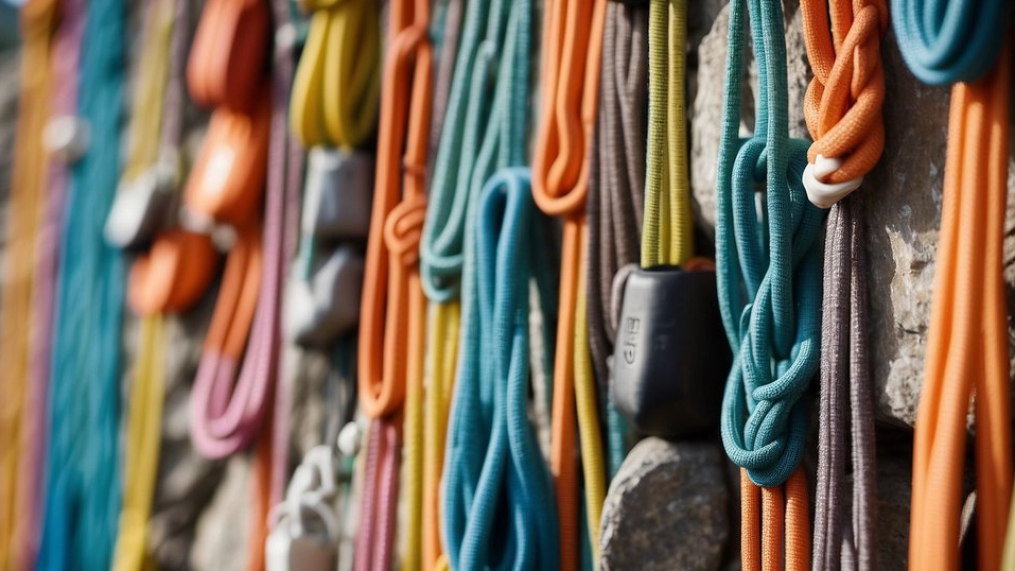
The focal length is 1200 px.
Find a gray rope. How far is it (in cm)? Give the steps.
Position in the image: (617, 170)
Endpoints: (601, 391), (629, 9)
Apparent span = sqrt((629 - 601)^2 + (391 - 9)^2) = 383 px
True span ≈ 25.4 cm
Depth = focal length * true span / apparent span = 1200 * 25.4 / 383 = 79.6 cm
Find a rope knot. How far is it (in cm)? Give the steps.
Position in the image: (847, 113)
Endpoints: (827, 208), (868, 4)
Apparent span = sqrt((868 - 827)^2 + (208 - 4)^2) = 208 px
True span ≈ 11.4 cm
Depth = focal length * true span / apparent span = 1200 * 11.4 / 208 = 65.8 cm
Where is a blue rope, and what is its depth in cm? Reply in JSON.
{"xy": [500, 426], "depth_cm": 83.6}
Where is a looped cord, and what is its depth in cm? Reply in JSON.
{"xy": [960, 386], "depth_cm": 60.3}
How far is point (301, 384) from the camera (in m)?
1.145
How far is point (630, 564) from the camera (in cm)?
76.6
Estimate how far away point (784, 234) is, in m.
0.688
